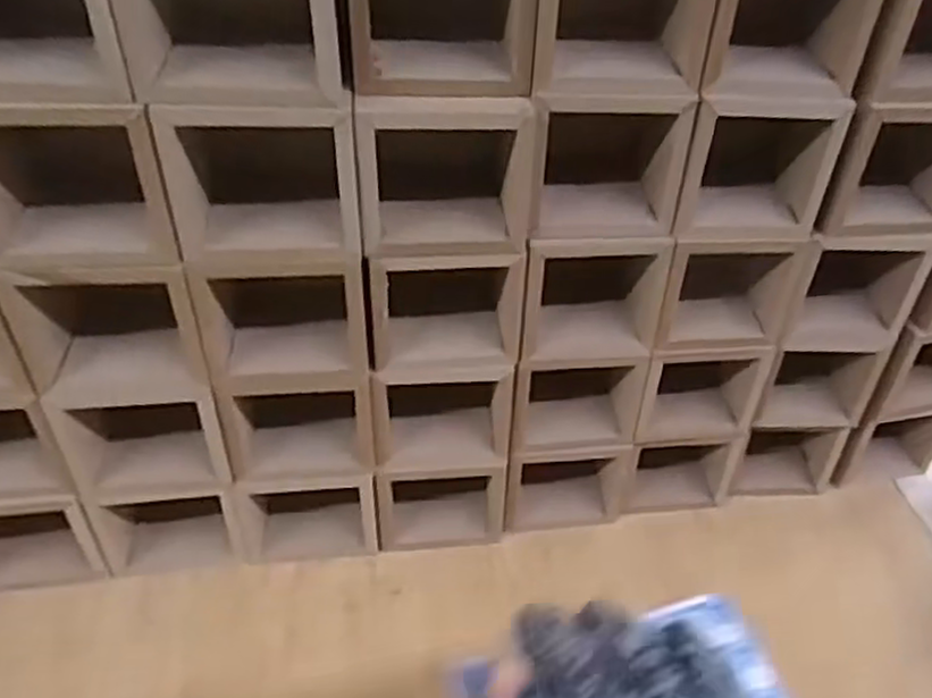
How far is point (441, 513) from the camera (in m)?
0.402
